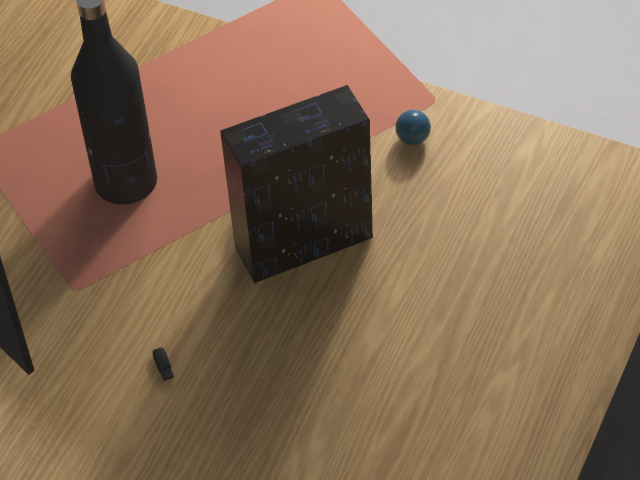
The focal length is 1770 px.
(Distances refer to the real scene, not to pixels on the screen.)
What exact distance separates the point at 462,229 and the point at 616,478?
36.0 cm

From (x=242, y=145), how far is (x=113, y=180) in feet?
0.816

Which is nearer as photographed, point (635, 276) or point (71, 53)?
point (635, 276)

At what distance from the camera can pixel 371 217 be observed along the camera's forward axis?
201.4cm

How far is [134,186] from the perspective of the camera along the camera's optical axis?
207.0cm

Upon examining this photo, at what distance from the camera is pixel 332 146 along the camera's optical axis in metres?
1.890

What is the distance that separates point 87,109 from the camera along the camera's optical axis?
196.7 cm

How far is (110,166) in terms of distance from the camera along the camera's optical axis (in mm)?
2036

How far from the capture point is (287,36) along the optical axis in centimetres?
225.1

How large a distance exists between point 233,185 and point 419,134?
0.941ft

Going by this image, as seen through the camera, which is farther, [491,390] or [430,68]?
[430,68]

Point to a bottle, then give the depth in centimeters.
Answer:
(112, 111), 196.3 centimeters

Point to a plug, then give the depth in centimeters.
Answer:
(162,363), 193.7 centimeters

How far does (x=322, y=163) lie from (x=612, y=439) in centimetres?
43.5

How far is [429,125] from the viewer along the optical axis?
6.923 ft

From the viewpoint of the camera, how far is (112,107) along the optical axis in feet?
6.423

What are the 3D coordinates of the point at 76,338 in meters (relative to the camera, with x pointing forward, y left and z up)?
(1.975, 0.272, -0.110)

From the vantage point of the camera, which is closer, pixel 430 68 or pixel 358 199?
pixel 358 199

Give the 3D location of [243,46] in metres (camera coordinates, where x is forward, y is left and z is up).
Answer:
(2.243, 0.097, 0.246)
